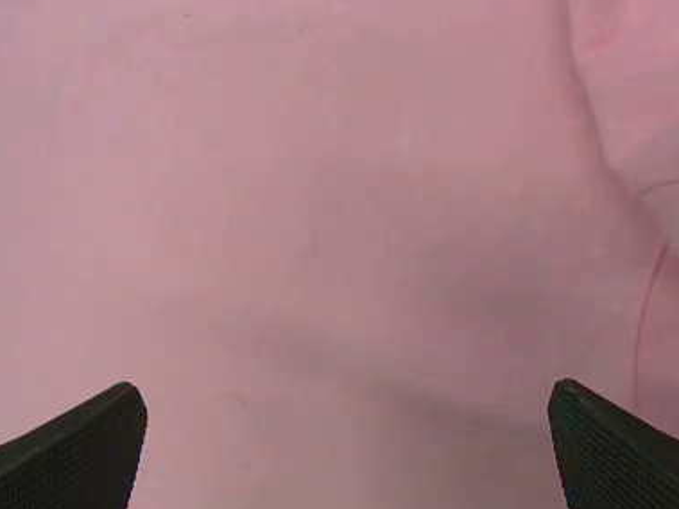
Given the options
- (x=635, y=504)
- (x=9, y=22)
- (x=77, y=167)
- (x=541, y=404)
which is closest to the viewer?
(x=635, y=504)

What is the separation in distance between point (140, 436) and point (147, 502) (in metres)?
0.126

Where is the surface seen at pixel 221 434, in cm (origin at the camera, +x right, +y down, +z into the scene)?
(-4.2, 6.4, 24.6)

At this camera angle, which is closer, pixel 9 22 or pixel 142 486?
pixel 142 486

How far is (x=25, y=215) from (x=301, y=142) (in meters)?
0.130

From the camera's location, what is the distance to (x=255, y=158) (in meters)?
0.248

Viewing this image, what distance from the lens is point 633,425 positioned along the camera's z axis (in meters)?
0.110

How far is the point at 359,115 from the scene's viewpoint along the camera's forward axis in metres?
0.232

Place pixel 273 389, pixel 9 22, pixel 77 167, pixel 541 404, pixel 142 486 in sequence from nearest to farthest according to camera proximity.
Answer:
pixel 541 404, pixel 273 389, pixel 142 486, pixel 77 167, pixel 9 22

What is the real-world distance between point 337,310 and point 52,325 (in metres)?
0.127

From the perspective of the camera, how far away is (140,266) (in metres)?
0.267

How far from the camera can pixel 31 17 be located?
300 millimetres

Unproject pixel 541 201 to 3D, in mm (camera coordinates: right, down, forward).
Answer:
(59, -15, 204)

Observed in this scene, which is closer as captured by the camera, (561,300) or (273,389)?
(561,300)

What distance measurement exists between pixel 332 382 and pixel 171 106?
0.118m

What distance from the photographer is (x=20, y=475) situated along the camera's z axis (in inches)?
3.89

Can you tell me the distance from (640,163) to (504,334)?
0.201ft

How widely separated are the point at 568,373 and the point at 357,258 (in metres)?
0.075

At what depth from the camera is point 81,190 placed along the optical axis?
282 millimetres

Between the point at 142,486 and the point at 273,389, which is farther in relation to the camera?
the point at 142,486

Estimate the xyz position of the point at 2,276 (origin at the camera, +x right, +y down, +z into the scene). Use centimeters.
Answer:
(-14.0, 1.0, 29.8)

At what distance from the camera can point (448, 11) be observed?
0.725 feet

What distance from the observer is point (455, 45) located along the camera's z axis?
0.718 ft
